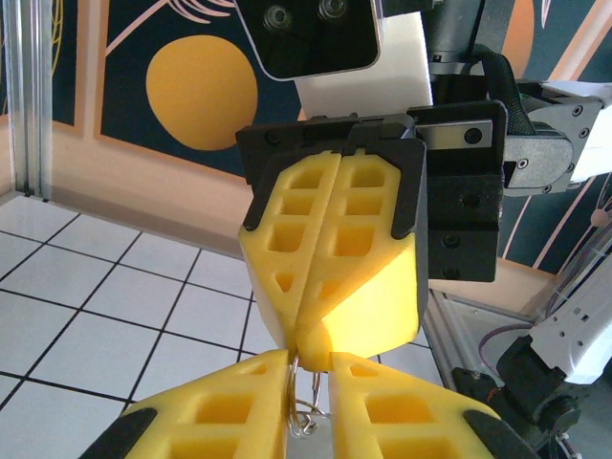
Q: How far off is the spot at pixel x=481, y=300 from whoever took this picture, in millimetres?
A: It's 787 millimetres away.
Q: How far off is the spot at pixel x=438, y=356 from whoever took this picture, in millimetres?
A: It's 601 millimetres away.
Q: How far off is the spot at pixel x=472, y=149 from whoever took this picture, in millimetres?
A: It's 139 millimetres away.
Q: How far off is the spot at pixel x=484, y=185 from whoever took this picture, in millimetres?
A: It's 137 millimetres away.
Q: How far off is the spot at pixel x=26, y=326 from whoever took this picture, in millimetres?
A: It's 411 millimetres away.
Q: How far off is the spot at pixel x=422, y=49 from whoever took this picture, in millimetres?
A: It's 129 millimetres away.
